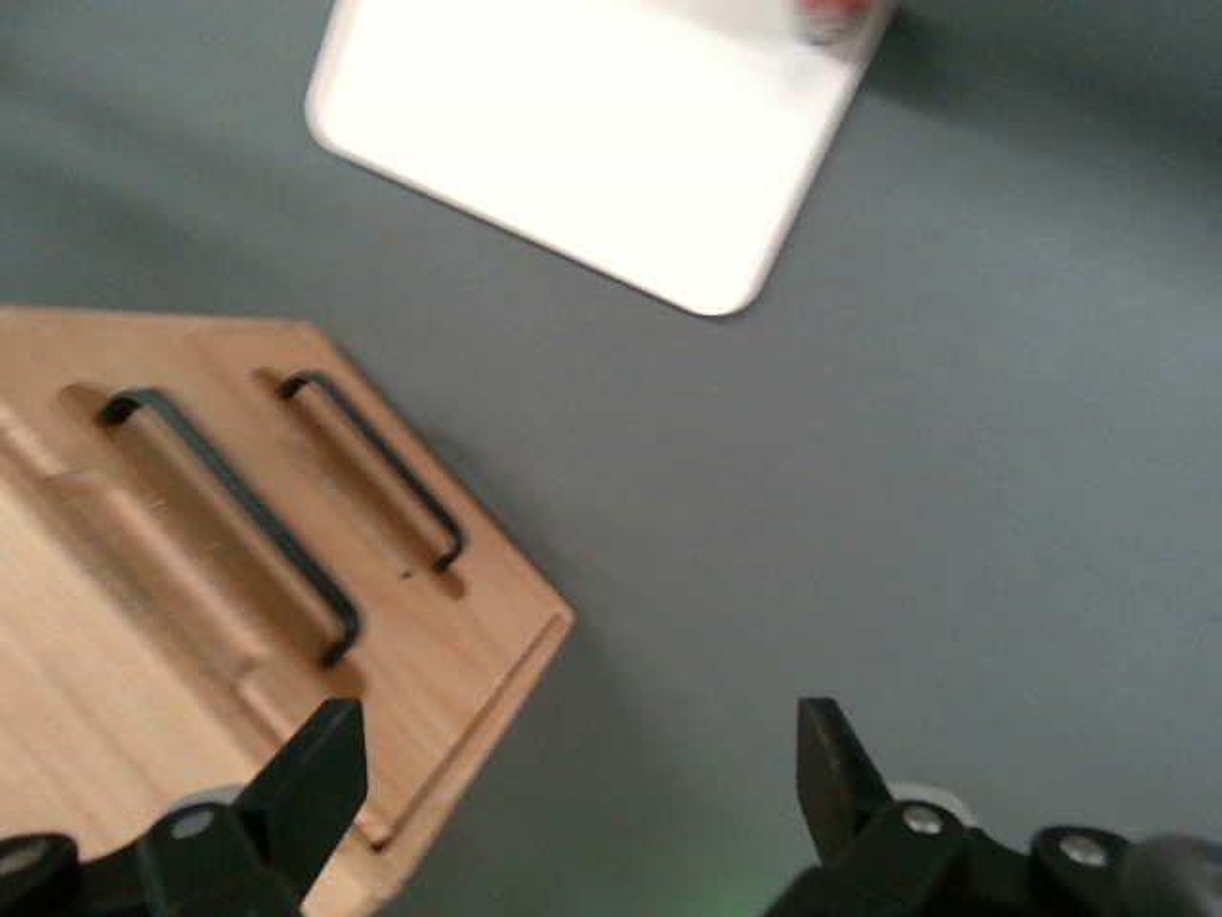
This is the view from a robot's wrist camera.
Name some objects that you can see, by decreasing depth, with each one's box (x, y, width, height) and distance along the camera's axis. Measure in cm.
1. white tray: [307, 0, 587, 315], 55.0 cm
2. wooden drawer cabinet: [0, 308, 571, 607], 36.8 cm

